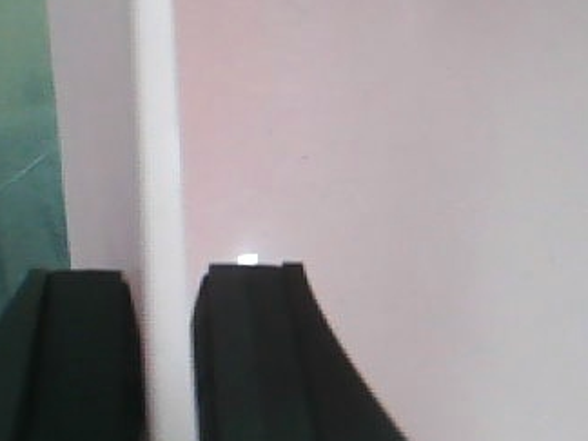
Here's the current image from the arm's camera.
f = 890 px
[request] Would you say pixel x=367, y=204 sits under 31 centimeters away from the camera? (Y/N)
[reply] Y
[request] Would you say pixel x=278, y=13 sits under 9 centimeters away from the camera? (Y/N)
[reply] N
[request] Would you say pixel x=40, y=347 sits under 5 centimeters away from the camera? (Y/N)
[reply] N
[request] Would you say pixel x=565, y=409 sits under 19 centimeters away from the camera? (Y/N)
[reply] N
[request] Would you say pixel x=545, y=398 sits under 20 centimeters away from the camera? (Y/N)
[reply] N
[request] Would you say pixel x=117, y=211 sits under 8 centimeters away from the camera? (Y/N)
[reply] N
